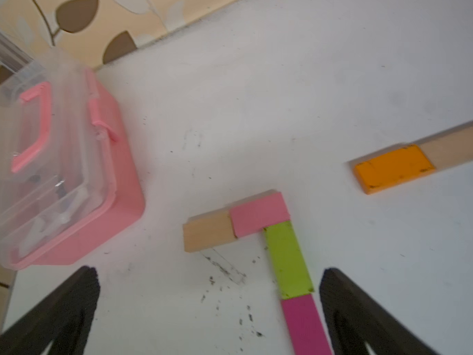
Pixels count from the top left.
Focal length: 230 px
Edge to edge, how wide is the lime block seen at x=288, y=259 (centimetres)? Leave out the unit. 3.0
How far away from the viewer does the lime block seen at x=288, y=259 sit (centimetres)? Leave out the unit. 21.6
